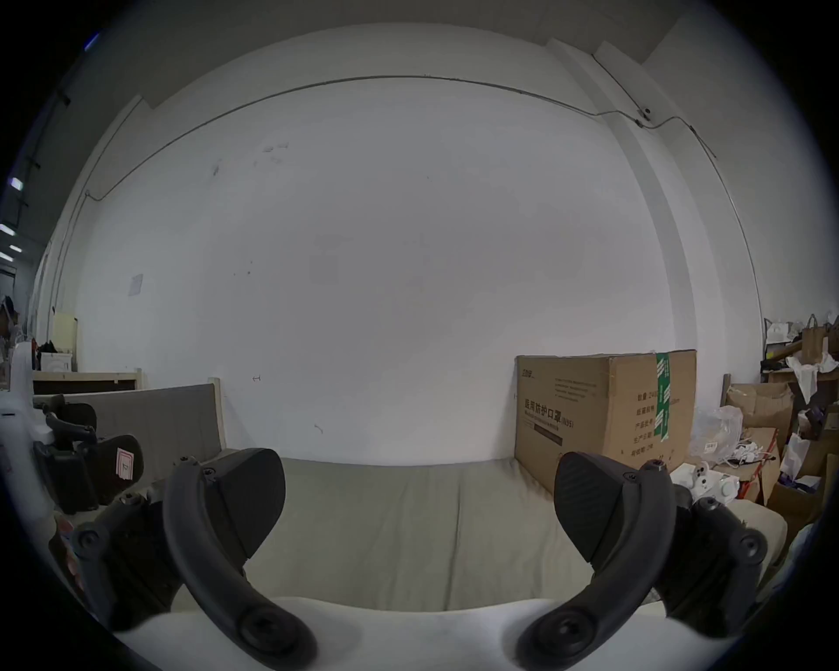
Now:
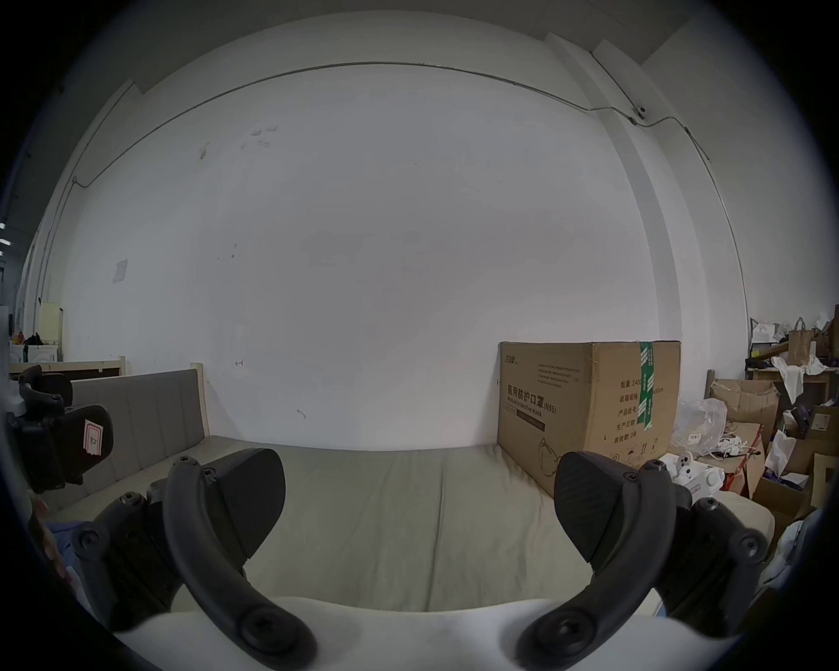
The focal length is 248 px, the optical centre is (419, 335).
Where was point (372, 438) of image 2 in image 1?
[388, 453]
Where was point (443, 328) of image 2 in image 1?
[459, 343]
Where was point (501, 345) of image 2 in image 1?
[517, 359]
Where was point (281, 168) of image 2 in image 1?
[295, 184]
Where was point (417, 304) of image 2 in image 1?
[434, 319]
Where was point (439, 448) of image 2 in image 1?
[456, 462]
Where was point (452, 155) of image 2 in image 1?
[464, 168]
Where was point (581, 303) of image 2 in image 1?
[597, 314]
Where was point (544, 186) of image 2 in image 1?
[556, 197]
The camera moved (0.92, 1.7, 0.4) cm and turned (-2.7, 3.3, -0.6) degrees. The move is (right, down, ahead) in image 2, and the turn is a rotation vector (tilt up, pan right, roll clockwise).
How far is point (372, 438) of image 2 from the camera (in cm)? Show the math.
Match in image 1: (388, 453)
Lens distortion: too large to triangulate
Depth by eye ≈ 105.2 cm
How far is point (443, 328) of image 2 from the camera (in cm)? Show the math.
Match in image 1: (459, 343)
Lens distortion: small
Corrected for the turn = (459, 343) rotated by (2.7, -3.3, 0.6) degrees = (444, 332)
Parallax in y = 332 - 328 = 4 px, too small to triangulate
Depth by eye ≈ 110.3 cm
